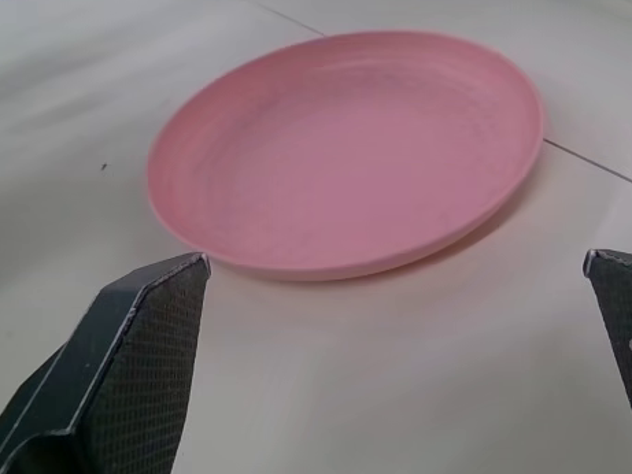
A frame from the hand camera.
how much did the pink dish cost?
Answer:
can't tell from the photo
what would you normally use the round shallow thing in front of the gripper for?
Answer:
it's normally used for holding or serving food.
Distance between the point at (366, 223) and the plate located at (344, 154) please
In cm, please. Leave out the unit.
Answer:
5.7
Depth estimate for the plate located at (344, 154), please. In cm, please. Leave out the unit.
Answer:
29.0
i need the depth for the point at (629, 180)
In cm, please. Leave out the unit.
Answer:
24.8
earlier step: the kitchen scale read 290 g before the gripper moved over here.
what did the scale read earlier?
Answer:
290 g
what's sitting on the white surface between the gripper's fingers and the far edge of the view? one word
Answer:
plate
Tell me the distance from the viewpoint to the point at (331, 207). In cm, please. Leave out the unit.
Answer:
26.1
